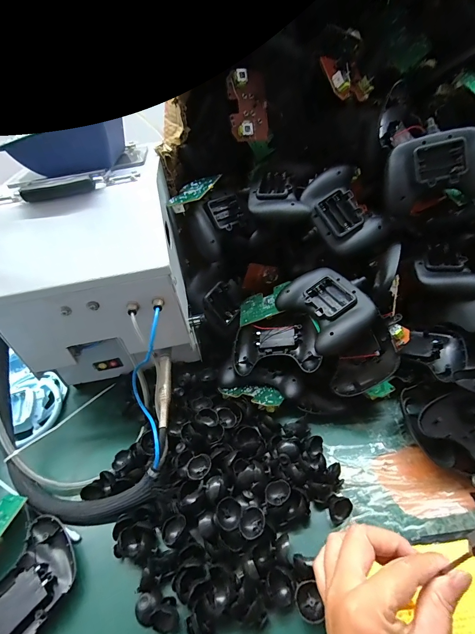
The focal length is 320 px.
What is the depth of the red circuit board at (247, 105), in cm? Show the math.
Edges: (244, 68), (251, 142)
True size ~ 10.5 cm
Size in pixels = sqrt((251 - 244)**2 + (142 - 68)**2) = 74 px
Depth = focal length * true size / size in pixels = 320 * 10.5 / 74 = 45.4 cm
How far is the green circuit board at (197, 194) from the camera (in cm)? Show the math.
Edges: (172, 210), (220, 175)
True size ~ 8.0 cm
Size in pixels = sqrt((220 - 172)**2 + (210 - 175)**2) = 59 px
Depth = focal length * true size / size in pixels = 320 * 8.0 / 59 = 43.4 cm
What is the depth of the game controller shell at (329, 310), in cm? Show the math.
Edges: (297, 278), (353, 342)
True size ~ 10.6 cm
Size in pixels = sqrt((353 - 297)**2 + (342 - 278)**2) = 85 px
Depth = focal length * true size / size in pixels = 320 * 10.6 / 85 = 39.9 cm
